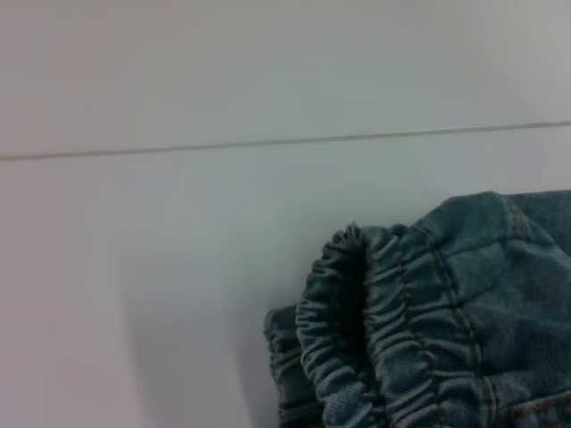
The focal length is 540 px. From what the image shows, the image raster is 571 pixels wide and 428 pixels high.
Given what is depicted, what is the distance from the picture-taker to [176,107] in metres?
0.34

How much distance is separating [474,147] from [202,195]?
192 millimetres

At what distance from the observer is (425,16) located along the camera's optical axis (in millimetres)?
476

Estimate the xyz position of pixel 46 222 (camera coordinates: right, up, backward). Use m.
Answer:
(-0.120, -0.003, -0.283)

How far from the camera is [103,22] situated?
0.39 m

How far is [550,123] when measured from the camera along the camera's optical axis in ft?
1.34

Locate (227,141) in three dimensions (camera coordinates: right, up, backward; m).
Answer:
(-0.032, 0.046, -0.334)

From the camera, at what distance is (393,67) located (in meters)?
0.41

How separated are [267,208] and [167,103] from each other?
0.10 m

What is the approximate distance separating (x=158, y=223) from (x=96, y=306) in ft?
0.18

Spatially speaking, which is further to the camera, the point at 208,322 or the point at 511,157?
the point at 511,157

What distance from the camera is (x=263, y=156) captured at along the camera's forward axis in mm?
335

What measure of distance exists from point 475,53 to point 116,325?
0.36 meters

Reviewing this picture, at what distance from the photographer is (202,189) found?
1.024 feet

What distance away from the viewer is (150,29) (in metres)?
0.39

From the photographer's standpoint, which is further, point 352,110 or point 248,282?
point 352,110

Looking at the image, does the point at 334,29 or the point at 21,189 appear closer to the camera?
the point at 21,189
